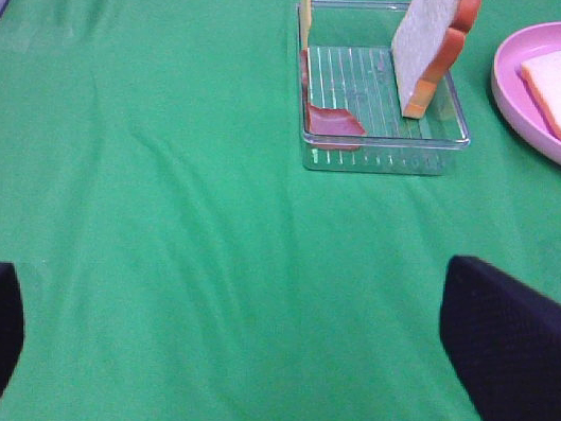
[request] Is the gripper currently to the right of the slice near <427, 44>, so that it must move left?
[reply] No.
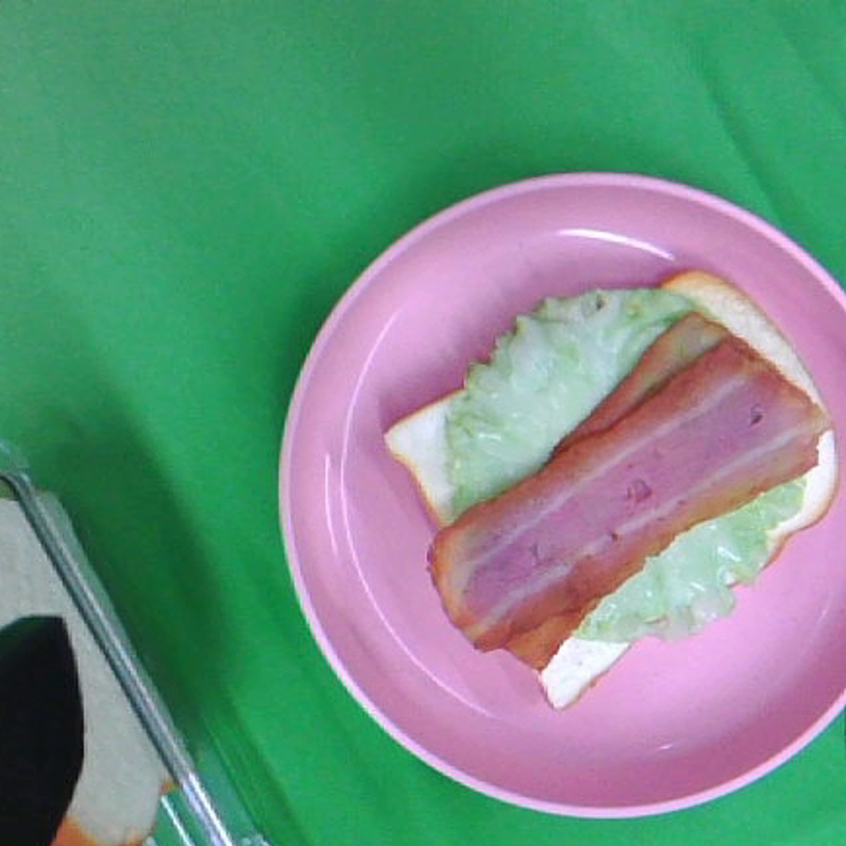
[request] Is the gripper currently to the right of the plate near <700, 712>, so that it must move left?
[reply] No.
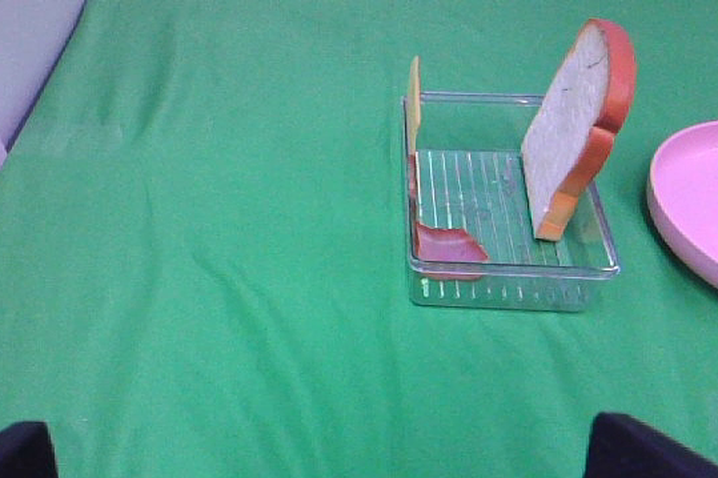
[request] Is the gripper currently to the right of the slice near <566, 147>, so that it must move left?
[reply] No.
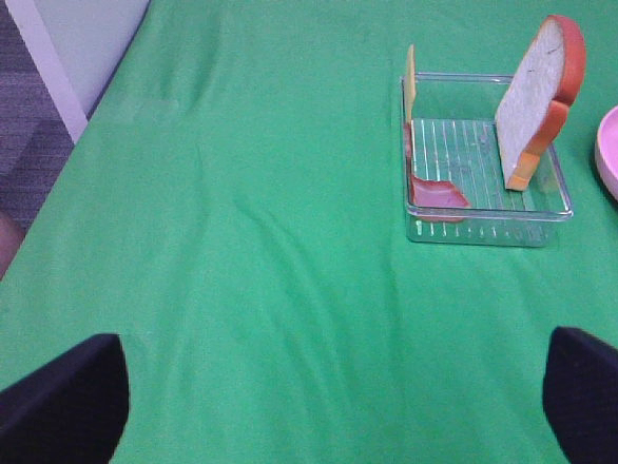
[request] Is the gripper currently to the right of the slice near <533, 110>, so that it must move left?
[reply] No.
